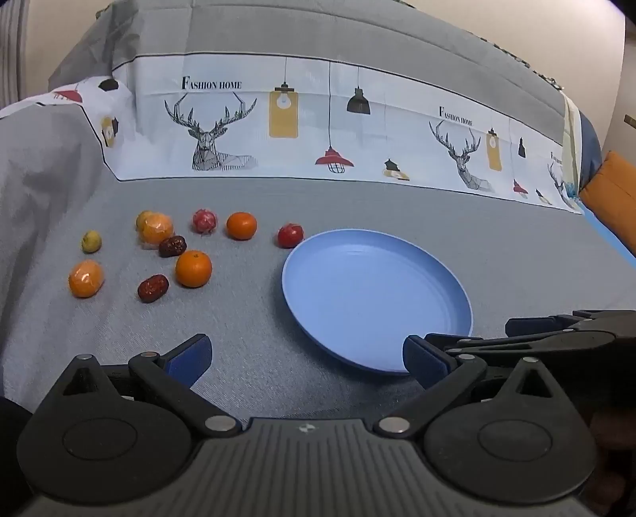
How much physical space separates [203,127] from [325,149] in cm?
25.7

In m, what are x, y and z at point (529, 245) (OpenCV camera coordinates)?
(0.448, -0.041, 0.479)

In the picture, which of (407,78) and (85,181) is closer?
(85,181)

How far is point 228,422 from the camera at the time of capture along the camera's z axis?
60mm

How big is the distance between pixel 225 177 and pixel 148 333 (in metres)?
0.331

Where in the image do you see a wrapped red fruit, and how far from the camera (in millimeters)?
[204, 221], 341 millimeters

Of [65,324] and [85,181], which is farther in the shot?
[85,181]

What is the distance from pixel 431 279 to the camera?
334 millimetres

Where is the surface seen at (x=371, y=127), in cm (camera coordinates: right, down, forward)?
(14.1, -31.1, 60.4)

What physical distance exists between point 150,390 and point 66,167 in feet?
1.290

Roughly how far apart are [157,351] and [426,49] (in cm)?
85.3

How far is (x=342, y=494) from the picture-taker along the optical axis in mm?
40

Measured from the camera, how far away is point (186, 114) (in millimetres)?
514

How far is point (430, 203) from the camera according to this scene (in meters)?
0.529

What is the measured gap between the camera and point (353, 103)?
0.583 m

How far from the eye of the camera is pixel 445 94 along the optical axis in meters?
0.628

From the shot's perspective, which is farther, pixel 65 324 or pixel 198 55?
pixel 198 55

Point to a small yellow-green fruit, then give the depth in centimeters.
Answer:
(91, 241), 28.1 centimeters

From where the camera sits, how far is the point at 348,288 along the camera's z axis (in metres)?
0.311

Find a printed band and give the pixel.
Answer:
(318, 123)
